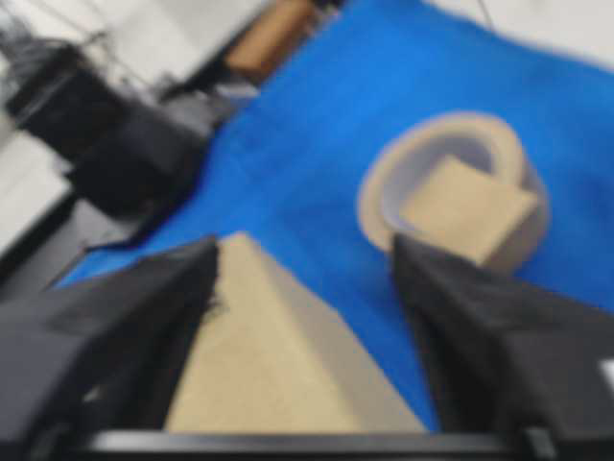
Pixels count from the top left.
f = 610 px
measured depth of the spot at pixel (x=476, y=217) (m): 0.318
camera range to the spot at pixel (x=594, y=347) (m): 0.074
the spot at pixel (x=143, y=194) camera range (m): 0.604
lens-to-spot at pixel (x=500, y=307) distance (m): 0.090
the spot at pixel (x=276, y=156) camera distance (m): 0.542
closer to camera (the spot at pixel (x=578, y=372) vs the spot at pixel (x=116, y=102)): spot at pixel (x=578, y=372)
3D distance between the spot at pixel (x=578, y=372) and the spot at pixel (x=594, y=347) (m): 0.007
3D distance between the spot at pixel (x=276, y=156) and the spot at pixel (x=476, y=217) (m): 0.257
